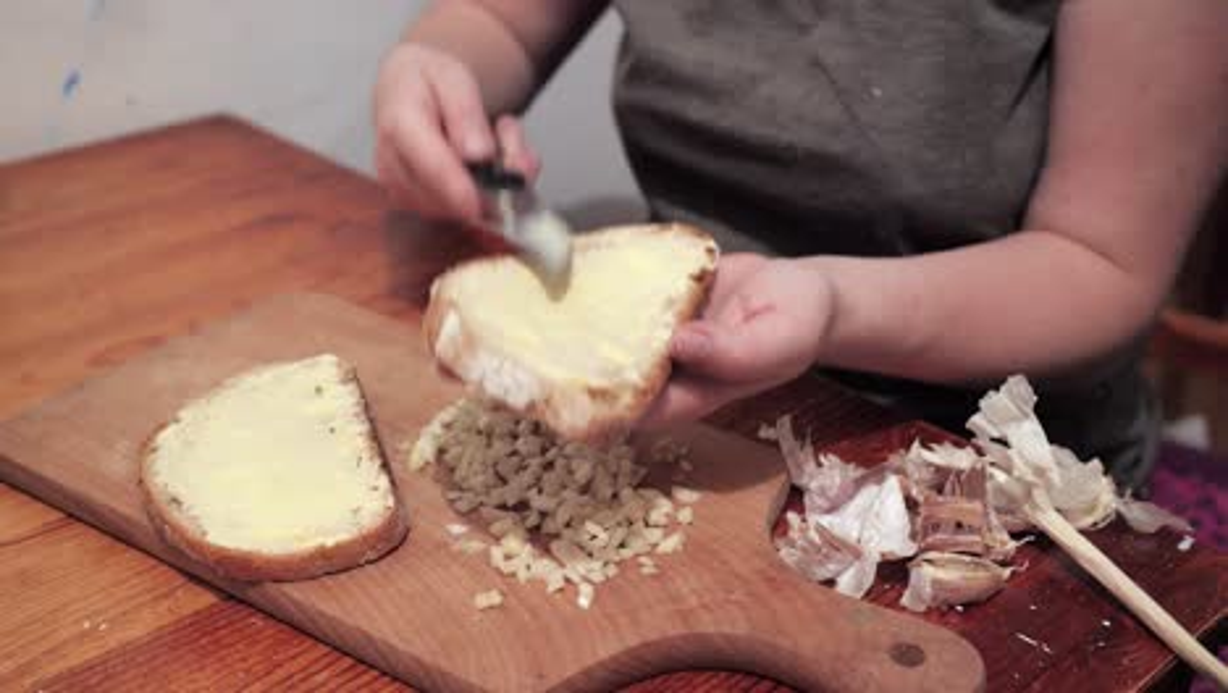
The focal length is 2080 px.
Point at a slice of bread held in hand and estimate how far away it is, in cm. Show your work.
Location: (575, 326)
Edge pixels: (442, 363), (709, 284)
Size in the image = √((709 - 442)² + (363 - 284)²) = 278 px
Actual size ≈ 12.2 cm
Distance = focal length × actual size / size in the image = 2080 × 12.2 / 278 = 91.3 cm
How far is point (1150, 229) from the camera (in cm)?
99.4
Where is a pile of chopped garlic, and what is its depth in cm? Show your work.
Location: (554, 497)
Edge pixels: (415, 444), (683, 544)
Size in the image = √((683 - 415)² + (544 - 444)²) = 286 px
Actual size ≈ 12.5 cm
Distance = focal length × actual size / size in the image = 2080 × 12.5 / 286 = 90.9 cm
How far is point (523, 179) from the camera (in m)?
1.020
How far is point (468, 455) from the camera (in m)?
0.931
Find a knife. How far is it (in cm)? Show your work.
Location: (526, 221)
Edge pixels: (481, 164), (568, 279)
Size in the image = √((568 - 481)² + (279 - 164)²) = 144 px
Actual size ≈ 6.8 cm
Distance = focal length × actual size / size in the image = 2080 × 6.8 / 144 = 98.2 cm
